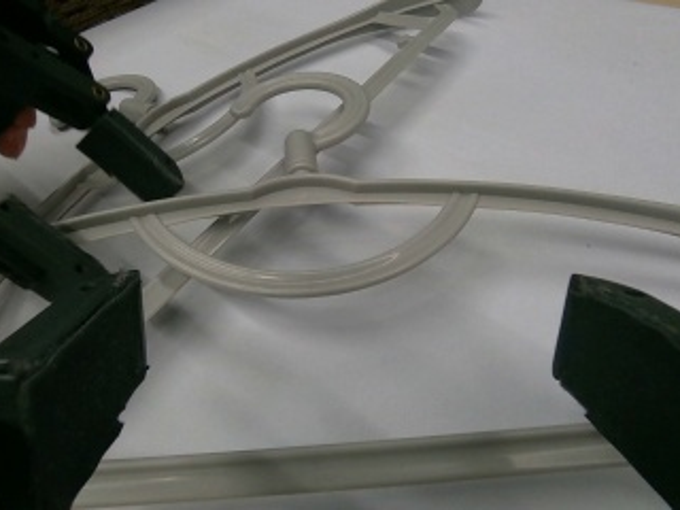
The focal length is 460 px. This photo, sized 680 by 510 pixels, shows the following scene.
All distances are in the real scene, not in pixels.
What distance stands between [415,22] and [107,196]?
21.7cm

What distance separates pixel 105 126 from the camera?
0.558 ft

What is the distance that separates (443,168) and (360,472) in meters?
0.146

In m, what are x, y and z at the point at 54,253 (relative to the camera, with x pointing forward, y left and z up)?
(0.128, 0.083, 0.000)

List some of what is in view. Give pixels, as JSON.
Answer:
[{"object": "hanger bar", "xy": [332, 466]}]

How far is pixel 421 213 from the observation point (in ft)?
0.676

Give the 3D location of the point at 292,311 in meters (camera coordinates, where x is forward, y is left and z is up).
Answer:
(0.174, 0.018, -0.021)

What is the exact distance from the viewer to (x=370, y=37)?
318mm

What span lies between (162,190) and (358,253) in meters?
0.085

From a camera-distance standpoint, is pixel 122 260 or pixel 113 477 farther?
pixel 122 260

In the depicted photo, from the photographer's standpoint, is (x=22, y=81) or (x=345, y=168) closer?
(x=22, y=81)

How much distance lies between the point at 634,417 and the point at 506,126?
19.9cm

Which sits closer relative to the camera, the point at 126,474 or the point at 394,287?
the point at 126,474

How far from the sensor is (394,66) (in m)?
0.246

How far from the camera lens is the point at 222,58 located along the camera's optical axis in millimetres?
311

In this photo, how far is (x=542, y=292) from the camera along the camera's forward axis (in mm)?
176

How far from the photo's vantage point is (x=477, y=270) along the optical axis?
18.4cm

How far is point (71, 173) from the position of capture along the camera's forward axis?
0.234 m
